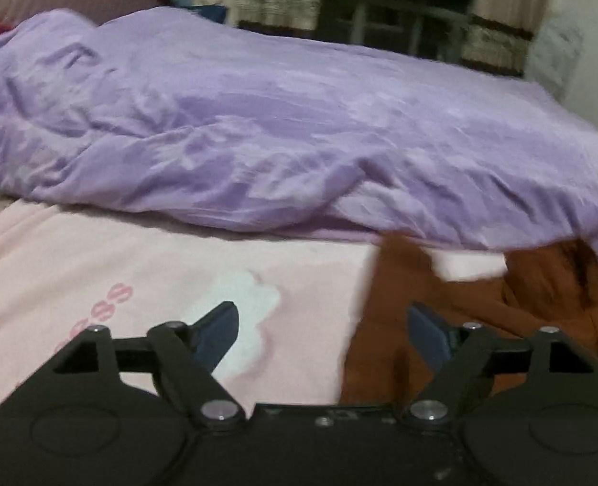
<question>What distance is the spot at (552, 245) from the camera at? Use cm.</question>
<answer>Approximately 38.1 centimetres.</answer>
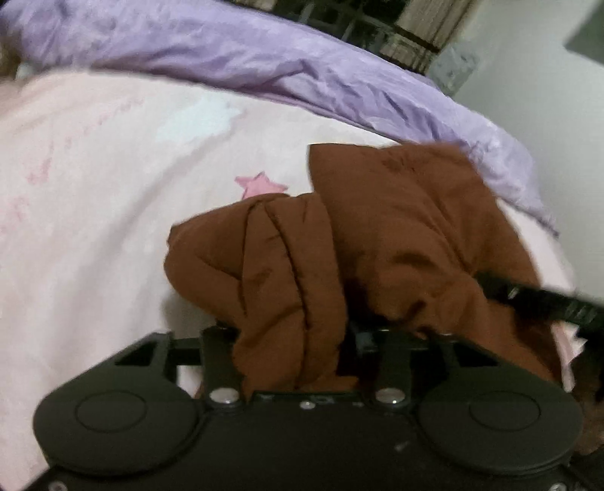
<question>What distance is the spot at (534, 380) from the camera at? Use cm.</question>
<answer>Approximately 5.4 centimetres.</answer>
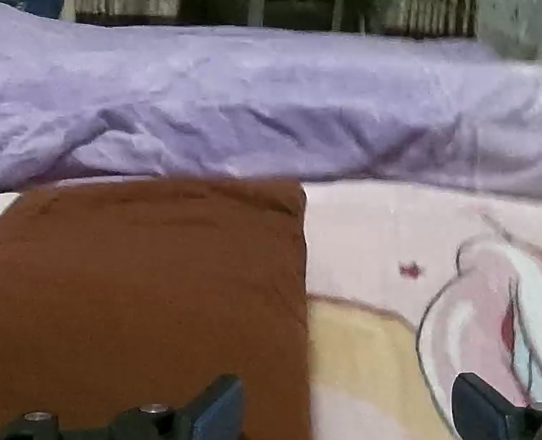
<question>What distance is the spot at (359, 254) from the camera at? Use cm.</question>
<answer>Approximately 46.0 centimetres.</answer>
